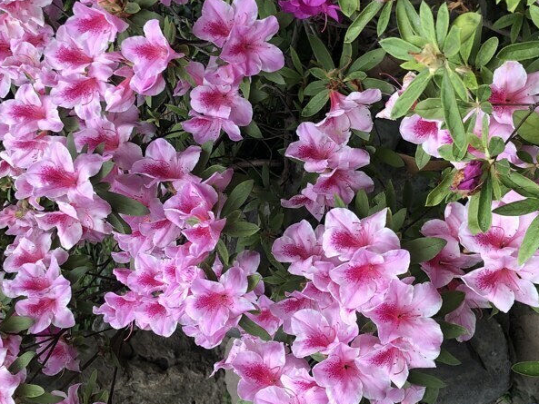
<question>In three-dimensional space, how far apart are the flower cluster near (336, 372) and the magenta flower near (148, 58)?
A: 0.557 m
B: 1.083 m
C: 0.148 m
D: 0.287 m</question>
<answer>D</answer>
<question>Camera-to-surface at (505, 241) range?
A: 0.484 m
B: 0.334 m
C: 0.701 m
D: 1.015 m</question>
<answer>C</answer>
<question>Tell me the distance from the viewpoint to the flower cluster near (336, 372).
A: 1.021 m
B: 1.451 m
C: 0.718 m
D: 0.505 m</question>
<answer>C</answer>
